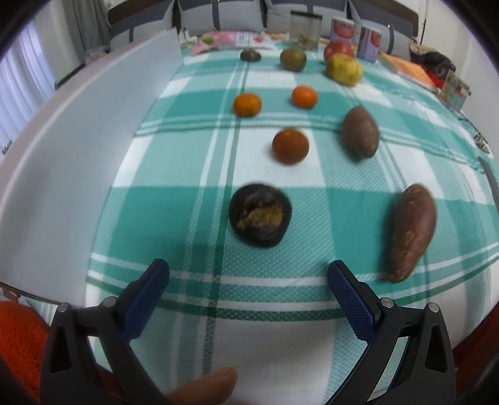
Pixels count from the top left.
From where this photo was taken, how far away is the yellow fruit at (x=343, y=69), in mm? 219 millimetres
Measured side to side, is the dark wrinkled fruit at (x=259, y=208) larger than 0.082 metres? No
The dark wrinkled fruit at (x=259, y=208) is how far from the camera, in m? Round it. 0.12 metres
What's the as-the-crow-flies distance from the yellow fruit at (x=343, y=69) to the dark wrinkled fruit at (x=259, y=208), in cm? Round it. 28 centimetres
